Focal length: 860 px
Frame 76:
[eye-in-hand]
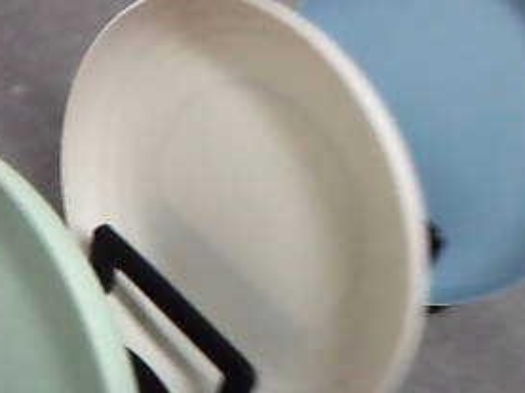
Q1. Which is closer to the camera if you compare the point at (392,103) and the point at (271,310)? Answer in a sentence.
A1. The point at (271,310) is in front.

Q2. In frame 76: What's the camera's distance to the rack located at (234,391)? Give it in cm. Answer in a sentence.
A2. The camera is 37.2 centimeters from the rack located at (234,391).

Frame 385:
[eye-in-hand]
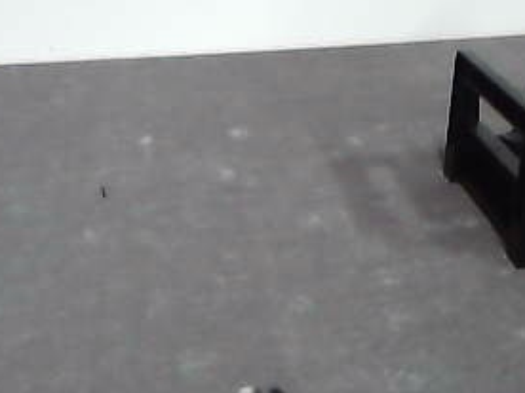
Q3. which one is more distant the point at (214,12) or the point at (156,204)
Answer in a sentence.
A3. The more distant is the point at (214,12).

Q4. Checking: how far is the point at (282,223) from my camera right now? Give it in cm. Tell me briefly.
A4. About 48.7 centimeters from the camera.

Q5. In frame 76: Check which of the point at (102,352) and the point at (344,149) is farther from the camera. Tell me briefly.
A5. The point at (344,149), by depth.

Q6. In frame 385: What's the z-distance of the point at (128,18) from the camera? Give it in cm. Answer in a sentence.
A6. That's 76.5 centimeters.

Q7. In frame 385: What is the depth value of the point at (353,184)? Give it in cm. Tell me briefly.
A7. Close to 53.4 centimeters.

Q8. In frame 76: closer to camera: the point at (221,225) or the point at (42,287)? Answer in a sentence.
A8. Pretty sure it's the point at (42,287).

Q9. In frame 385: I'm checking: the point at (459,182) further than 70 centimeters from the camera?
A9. no

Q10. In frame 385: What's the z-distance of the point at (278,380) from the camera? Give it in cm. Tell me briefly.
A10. Close to 35.9 centimeters.

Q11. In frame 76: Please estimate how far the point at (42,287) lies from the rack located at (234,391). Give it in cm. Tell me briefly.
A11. Approximately 12.9 centimeters.

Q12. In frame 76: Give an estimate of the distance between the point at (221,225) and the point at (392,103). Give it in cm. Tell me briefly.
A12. Looks like 14.5 centimeters.

